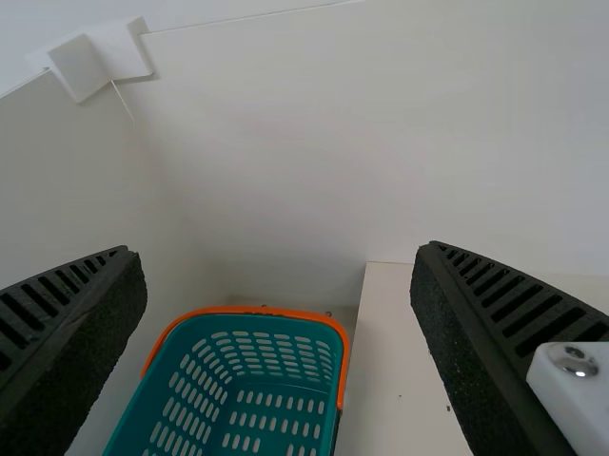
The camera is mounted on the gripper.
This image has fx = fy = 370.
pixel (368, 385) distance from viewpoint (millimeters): 503
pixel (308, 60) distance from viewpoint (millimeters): 434
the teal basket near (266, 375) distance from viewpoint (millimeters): 675
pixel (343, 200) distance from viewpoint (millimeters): 572
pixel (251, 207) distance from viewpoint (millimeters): 627
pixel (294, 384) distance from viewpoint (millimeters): 674
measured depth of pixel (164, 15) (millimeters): 436
